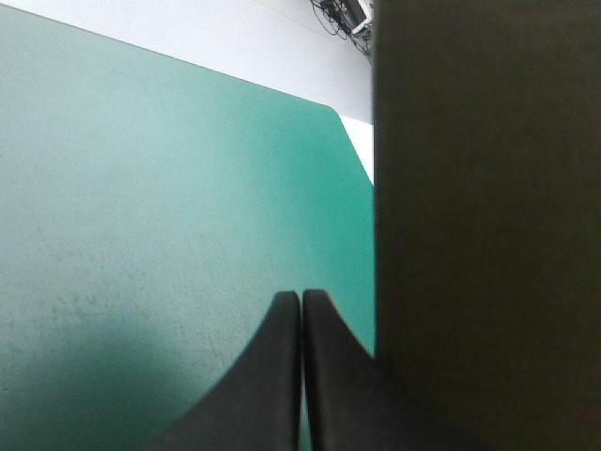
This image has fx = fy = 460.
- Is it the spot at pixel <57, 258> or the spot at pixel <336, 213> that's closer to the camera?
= spot at pixel <57, 258>
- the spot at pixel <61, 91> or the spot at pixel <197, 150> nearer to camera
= spot at pixel <61, 91>
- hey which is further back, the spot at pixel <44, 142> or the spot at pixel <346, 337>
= spot at pixel <44, 142>
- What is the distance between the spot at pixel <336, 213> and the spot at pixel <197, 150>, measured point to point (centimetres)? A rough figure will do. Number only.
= 29
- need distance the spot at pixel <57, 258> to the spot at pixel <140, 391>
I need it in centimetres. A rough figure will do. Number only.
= 13
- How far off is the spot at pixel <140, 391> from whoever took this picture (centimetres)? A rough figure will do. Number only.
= 39
